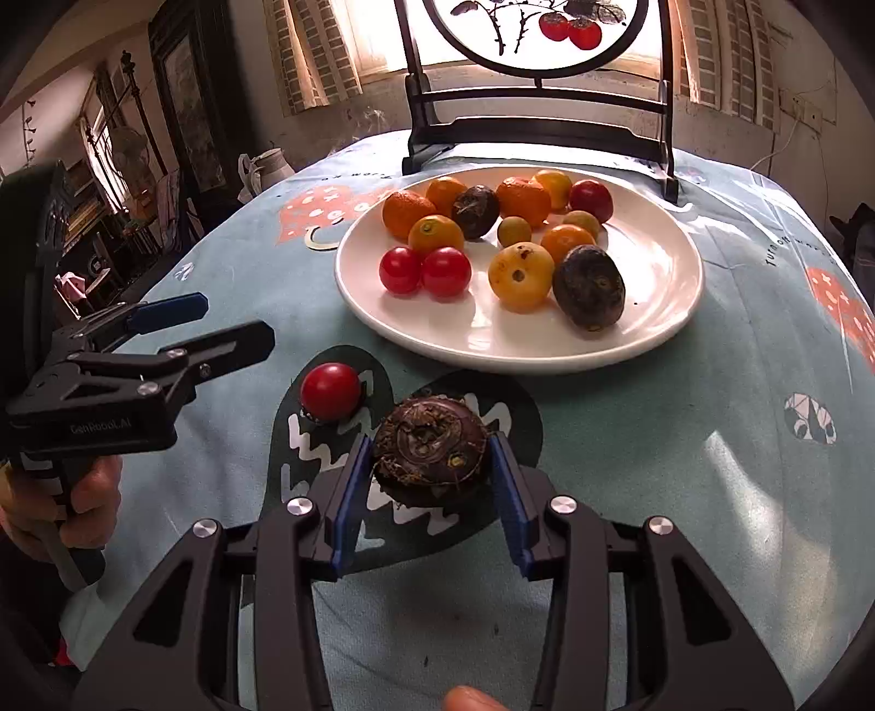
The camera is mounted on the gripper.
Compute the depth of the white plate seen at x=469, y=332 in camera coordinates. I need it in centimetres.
about 18.4 cm

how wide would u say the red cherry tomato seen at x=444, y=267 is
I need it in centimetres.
about 2.9 cm

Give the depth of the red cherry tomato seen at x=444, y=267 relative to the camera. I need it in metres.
about 0.190 m

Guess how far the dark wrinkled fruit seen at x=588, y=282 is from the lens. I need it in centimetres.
about 15.2 cm

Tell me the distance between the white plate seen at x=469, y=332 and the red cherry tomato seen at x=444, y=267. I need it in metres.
about 0.041 m

